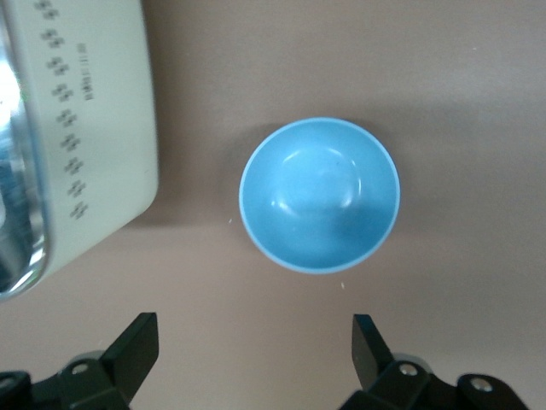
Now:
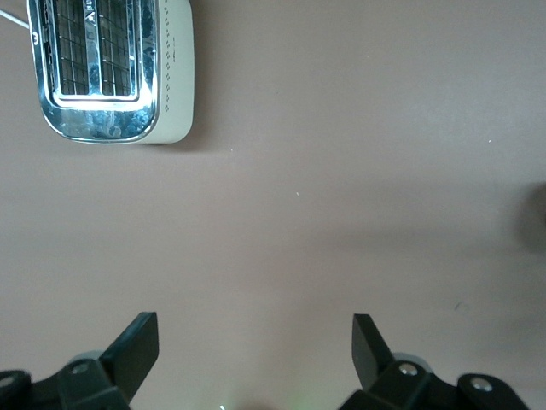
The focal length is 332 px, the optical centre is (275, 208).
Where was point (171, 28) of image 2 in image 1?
[65, 23]
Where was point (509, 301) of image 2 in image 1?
out of view
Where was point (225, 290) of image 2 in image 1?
out of view
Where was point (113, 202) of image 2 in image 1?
[46, 305]
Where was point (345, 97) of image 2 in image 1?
[431, 127]
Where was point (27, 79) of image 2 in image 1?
out of view
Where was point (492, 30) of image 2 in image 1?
out of view
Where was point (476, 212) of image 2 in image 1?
out of view
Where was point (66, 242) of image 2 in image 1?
out of view
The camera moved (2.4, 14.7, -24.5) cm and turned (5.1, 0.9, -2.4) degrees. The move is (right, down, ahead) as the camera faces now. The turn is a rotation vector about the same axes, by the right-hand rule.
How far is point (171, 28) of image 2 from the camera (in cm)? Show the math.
Match in image 1: (65, 23)
Lens distortion: small
Without the rotation = (65, 23) rotated by (-5.1, -0.9, 2.4) degrees = (74, 50)
Disparity in x = 74 − 171 = -97 px
Pixels from centre = 74 − 275 = -201 px
Depth = (focal length × move right − pixels from centre × move ahead) / disparity = (332 × 2.4 − (-201) × (-24.5)) / (-97) = (796.8 − 4924.5) / (-97) = -4127.7 / (-97) = 42.6 cm
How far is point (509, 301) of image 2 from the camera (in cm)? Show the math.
Match in image 1: out of view, so can't triangulate
Depth by eye ≈ 61.9 cm
